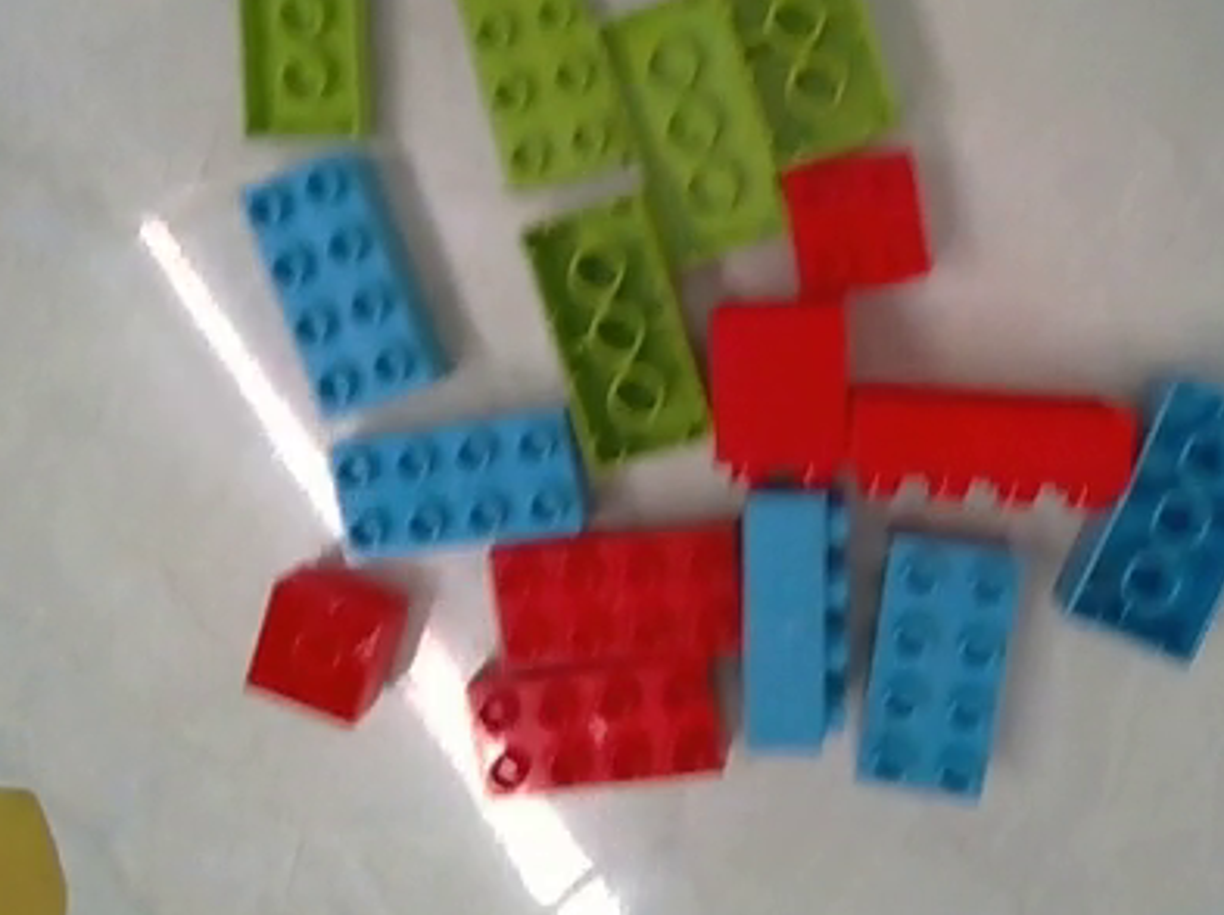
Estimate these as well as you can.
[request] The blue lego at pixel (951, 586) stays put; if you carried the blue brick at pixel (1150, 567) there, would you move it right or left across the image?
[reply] Left
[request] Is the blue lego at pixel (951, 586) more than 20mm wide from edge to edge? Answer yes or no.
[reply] Yes
